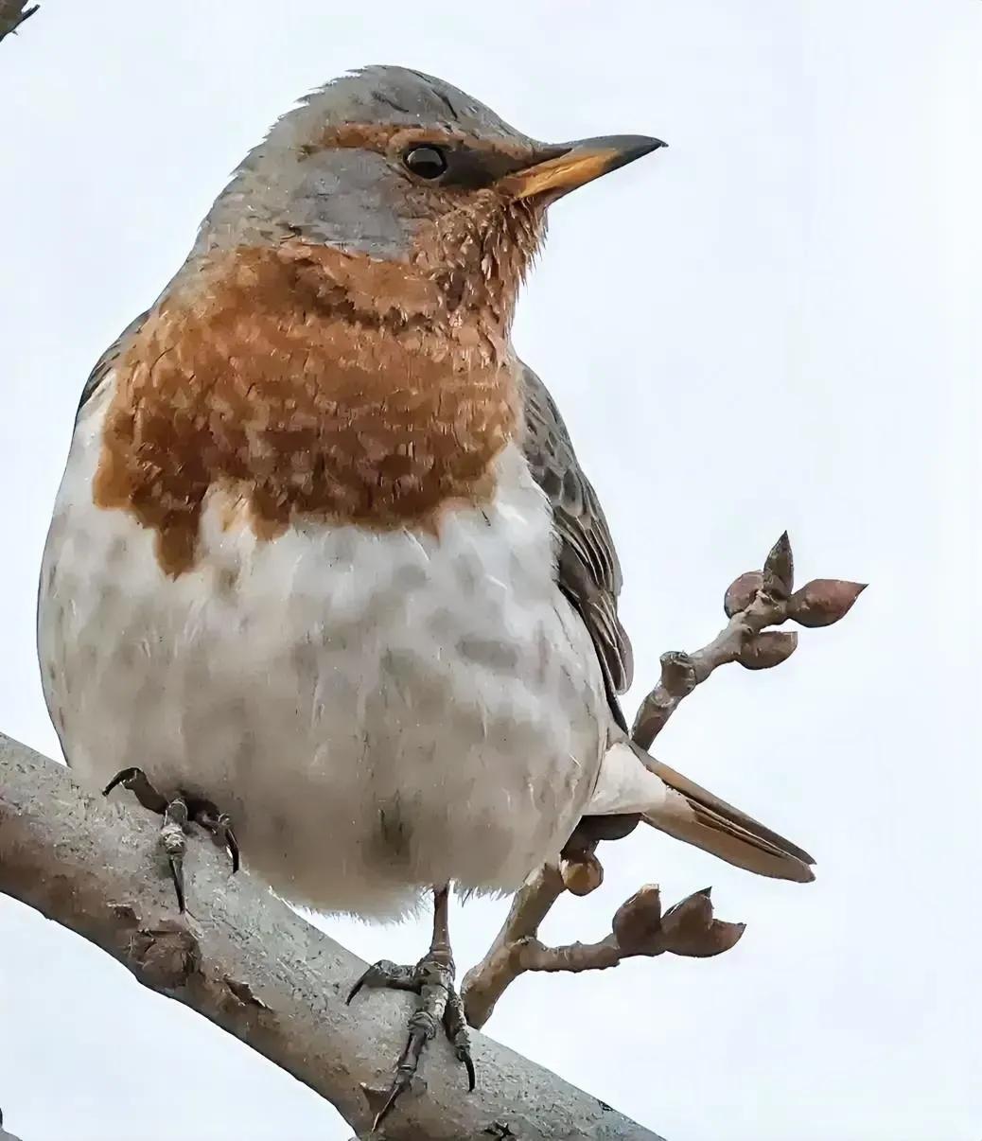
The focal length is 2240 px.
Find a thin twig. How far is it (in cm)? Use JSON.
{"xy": [650, 720], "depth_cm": 37.5}
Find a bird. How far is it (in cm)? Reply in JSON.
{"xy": [357, 536], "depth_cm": 33.0}
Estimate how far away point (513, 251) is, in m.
0.37
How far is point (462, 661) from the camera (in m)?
0.34
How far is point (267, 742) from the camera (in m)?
0.33
